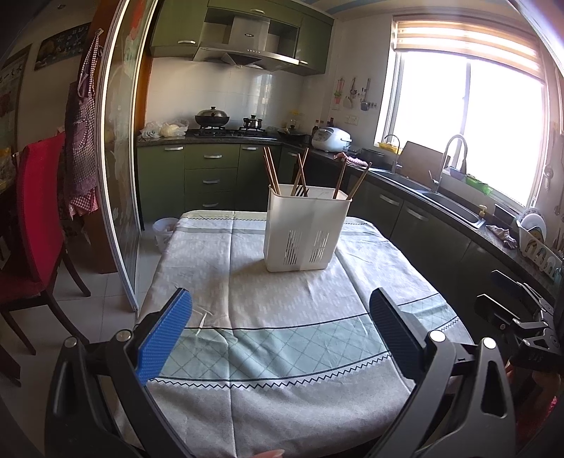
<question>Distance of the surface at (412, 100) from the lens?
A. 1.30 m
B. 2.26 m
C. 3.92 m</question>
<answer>A</answer>
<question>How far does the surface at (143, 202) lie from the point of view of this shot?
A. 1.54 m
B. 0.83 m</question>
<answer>A</answer>
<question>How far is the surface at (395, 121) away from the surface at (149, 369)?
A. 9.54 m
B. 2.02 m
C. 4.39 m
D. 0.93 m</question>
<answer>B</answer>
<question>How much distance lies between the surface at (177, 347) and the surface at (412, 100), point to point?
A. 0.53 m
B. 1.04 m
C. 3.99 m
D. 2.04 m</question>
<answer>D</answer>
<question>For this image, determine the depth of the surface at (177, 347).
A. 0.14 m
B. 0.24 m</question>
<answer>B</answer>
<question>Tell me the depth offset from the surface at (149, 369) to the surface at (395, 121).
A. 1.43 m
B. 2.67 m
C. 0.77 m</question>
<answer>A</answer>
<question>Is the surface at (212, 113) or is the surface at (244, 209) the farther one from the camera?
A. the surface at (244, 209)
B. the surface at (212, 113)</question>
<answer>A</answer>
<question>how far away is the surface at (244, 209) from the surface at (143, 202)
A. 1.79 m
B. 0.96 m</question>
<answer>B</answer>
